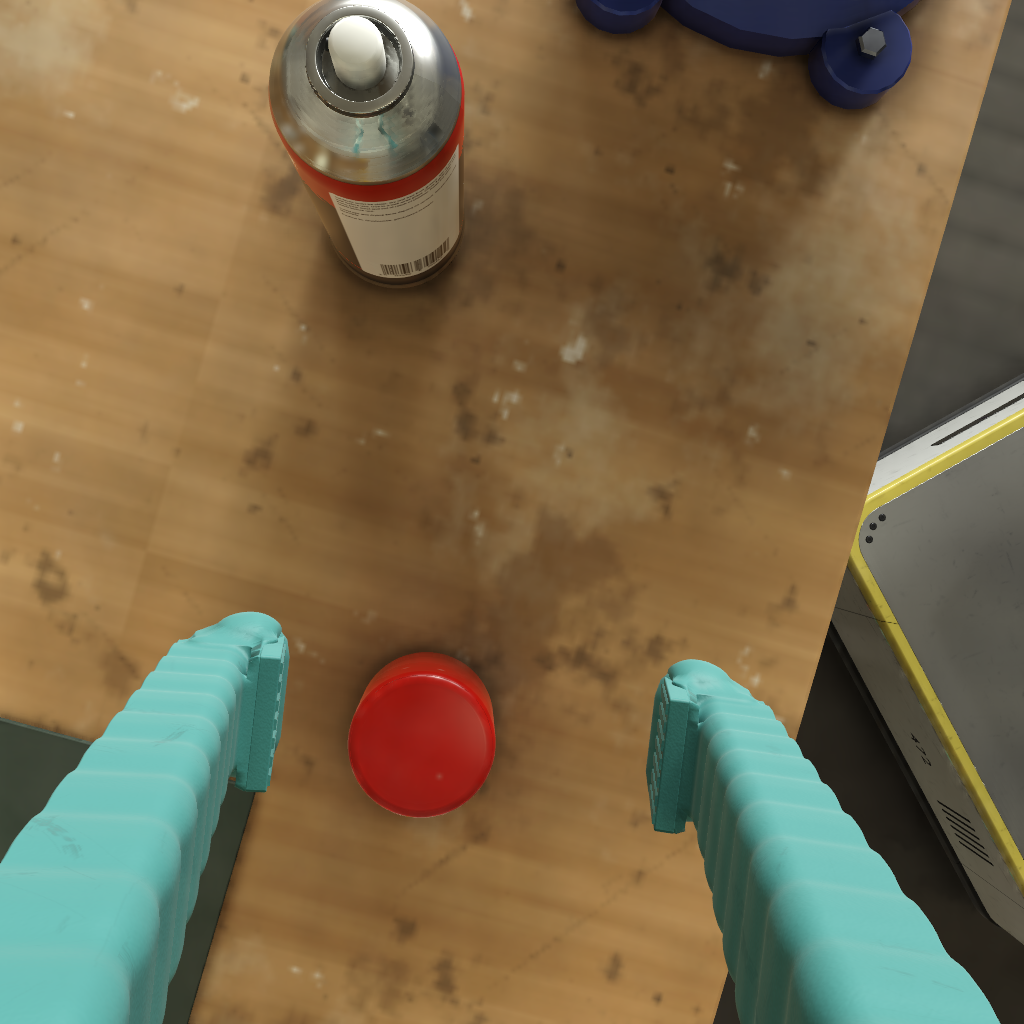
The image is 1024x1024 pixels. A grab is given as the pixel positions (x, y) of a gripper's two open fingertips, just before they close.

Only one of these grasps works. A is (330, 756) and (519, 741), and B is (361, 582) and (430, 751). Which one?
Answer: A

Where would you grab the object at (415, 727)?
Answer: [[333, 713], [515, 739]]

